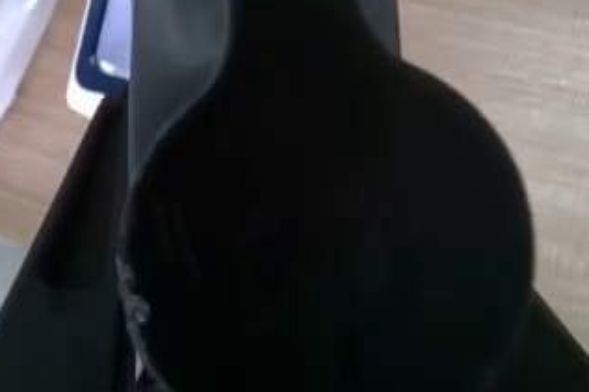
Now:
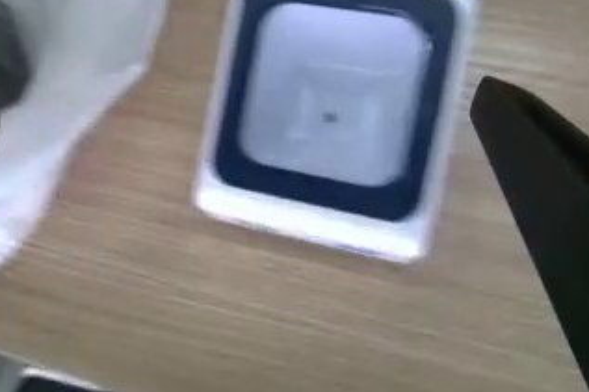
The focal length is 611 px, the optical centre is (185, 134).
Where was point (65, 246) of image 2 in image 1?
[11, 146]
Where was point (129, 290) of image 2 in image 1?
[47, 180]
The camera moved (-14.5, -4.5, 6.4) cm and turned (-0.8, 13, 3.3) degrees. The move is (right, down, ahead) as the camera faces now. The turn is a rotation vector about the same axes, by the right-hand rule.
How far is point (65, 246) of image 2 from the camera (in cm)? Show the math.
Same point in image 1: (11, 146)
Lens distortion: small
Without the rotation = (11, 146) rotated by (0.8, -13, -3.3) degrees = (-151, 153)
Shift in x = -151 - 65 = -216 px
Pixels from centre = -151 - 185 = -336 px
Depth = (focal length * move right - pixels from centre * move ahead) / shift = (611 * (-14.5) - (-336) * 6.4) / (-216) = (-8859.5 - (-2150.4)) / (-216) = -6709.1 / (-216) = 31.1 cm
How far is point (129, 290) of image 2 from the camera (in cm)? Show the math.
Same point in image 1: (47, 180)
Lens distortion: small
Without the rotation = (47, 180) rotated by (0.8, -13, -3.3) degrees = (-106, 188)
Shift in x = -106 - 129 = -235 px
Pixels from centre = -106 - 185 = -291 px
Depth = (focal length * move right - pixels from centre * move ahead) / shift = (611 * (-14.5) - (-291) * 6.4) / (-235) = (-8859.5 - (-1862.4)) / (-235) = -6997.1 / (-235) = 29.8 cm
